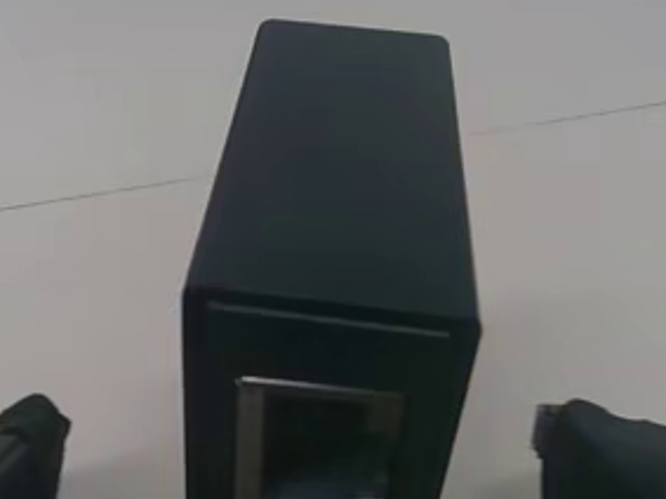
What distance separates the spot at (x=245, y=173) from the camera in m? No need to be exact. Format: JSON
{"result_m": 0.09}

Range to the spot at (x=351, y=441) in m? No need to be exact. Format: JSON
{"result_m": 0.07}

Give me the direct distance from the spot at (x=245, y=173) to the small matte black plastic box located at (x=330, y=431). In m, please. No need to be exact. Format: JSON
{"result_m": 0.03}

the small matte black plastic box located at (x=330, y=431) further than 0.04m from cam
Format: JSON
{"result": true}

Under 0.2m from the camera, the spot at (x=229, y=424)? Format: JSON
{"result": true}

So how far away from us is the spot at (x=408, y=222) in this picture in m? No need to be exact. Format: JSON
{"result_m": 0.08}

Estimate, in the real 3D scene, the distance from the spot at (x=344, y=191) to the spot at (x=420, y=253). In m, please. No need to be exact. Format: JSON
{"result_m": 0.01}

